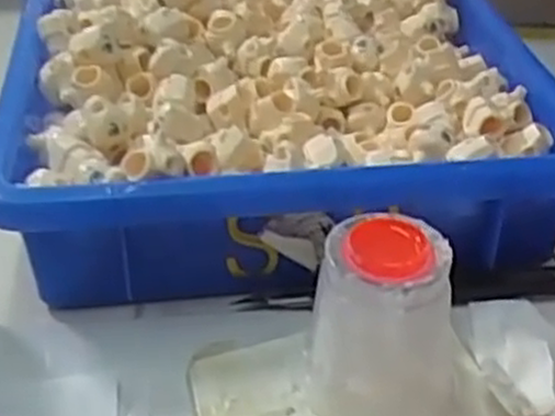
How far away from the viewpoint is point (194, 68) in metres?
0.41

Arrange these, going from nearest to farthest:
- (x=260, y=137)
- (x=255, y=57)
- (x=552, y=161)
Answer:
1. (x=552, y=161)
2. (x=260, y=137)
3. (x=255, y=57)

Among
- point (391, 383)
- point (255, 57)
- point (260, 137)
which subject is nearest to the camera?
point (391, 383)

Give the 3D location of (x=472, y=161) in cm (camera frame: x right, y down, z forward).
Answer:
(7.6, -1.8, 32.9)

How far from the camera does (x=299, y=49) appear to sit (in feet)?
1.44

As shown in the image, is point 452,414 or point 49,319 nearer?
point 452,414

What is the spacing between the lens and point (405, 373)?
29.3cm

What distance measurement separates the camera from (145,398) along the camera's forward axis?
308 millimetres

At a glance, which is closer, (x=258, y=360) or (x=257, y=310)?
(x=258, y=360)

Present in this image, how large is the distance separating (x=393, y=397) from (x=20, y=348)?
143 mm

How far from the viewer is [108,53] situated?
40.0 cm

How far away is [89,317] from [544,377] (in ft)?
0.58

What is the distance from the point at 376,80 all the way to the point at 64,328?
0.19 meters

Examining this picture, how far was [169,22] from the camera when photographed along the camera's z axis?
41.5 cm

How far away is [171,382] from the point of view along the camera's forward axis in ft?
1.04

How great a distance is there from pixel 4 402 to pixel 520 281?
20.5cm

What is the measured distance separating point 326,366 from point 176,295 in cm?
9.3

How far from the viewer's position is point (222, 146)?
348mm

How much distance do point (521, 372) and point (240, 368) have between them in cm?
10.1

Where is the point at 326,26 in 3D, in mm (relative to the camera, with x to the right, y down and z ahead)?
(26, -95, 449)

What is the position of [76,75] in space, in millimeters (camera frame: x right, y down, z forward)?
(-88, -58, 384)

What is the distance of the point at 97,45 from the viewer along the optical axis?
1.315 feet

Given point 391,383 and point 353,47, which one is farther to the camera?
point 353,47
